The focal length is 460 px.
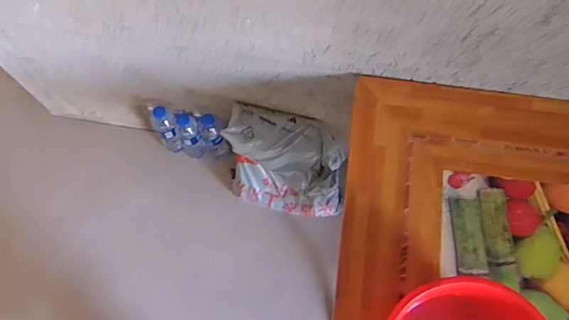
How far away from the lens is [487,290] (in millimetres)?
706

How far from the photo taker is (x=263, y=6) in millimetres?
773

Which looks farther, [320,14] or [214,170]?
[214,170]

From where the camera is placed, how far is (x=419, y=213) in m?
0.842

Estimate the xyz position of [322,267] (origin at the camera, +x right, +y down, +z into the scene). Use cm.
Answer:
(10.6, 30.0, 127.3)

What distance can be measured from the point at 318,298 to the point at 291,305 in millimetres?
91

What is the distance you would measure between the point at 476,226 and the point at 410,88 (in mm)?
291

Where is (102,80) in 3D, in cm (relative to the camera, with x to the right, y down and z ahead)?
(-46.3, -20.4, 116.0)

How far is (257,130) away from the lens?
110.1 cm

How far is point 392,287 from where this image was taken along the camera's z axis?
0.798 m

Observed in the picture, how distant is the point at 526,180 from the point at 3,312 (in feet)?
4.721

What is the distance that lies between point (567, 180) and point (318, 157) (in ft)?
1.719

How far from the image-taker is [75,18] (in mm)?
893

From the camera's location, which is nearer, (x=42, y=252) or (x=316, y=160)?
(x=316, y=160)

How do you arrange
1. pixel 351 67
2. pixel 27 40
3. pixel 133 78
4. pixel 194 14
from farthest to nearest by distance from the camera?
1. pixel 133 78
2. pixel 27 40
3. pixel 351 67
4. pixel 194 14

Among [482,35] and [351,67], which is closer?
[482,35]

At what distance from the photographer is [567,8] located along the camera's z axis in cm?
67.1

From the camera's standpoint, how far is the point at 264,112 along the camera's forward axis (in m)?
1.123

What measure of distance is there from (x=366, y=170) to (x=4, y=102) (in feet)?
5.480

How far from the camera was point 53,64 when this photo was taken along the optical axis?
110.6 centimetres

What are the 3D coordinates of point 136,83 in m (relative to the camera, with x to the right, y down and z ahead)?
(-0.373, -0.192, 1.145)

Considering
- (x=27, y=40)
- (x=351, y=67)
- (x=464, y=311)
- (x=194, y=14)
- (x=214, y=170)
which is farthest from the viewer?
(x=214, y=170)

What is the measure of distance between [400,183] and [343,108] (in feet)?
1.092
